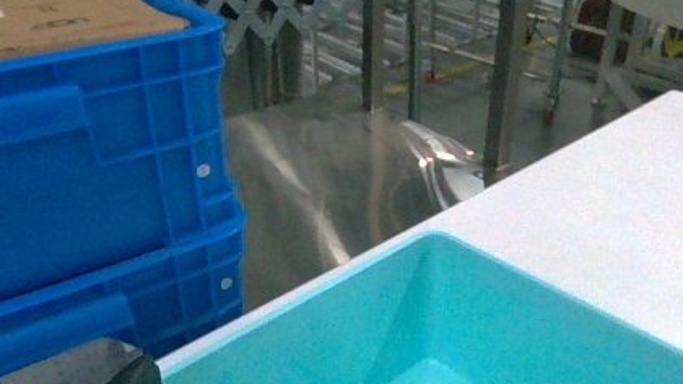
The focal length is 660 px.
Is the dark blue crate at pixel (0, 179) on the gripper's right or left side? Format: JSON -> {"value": "left"}
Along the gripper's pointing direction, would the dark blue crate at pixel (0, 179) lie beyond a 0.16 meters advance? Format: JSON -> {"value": true}
